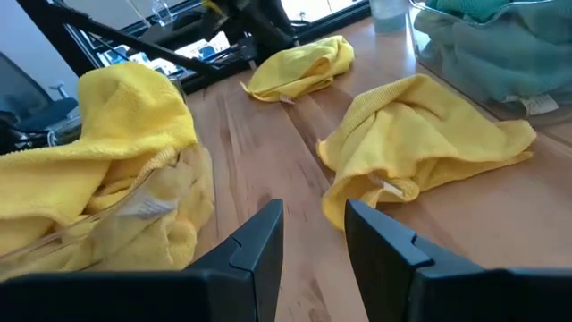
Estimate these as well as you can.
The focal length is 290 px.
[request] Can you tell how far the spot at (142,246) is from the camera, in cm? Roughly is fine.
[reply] 19
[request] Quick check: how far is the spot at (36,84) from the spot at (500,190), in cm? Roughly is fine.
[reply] 395
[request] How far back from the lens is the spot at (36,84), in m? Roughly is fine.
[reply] 2.93
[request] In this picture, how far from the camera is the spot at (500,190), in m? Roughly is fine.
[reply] 0.22
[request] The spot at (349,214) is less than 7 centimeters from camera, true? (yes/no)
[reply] No.
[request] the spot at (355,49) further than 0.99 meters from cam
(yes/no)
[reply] No.
